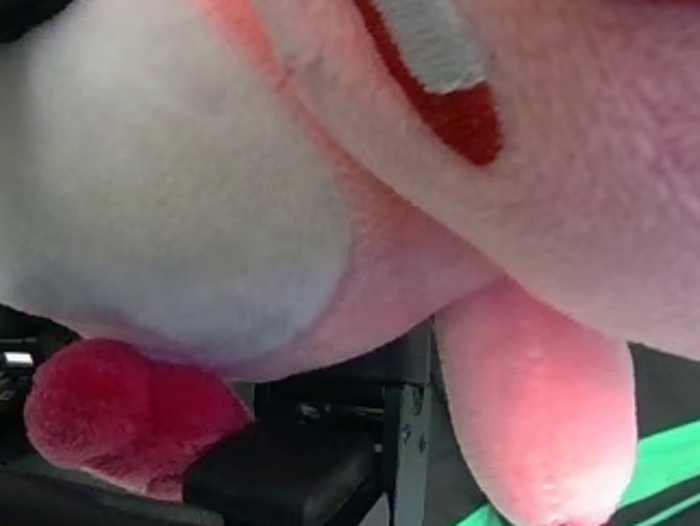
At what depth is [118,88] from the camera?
0.09 m

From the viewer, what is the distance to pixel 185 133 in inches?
3.34

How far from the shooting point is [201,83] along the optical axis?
0.08 m

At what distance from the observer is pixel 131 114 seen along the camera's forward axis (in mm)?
85

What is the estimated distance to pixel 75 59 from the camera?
0.281 ft

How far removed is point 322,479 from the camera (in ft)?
0.36
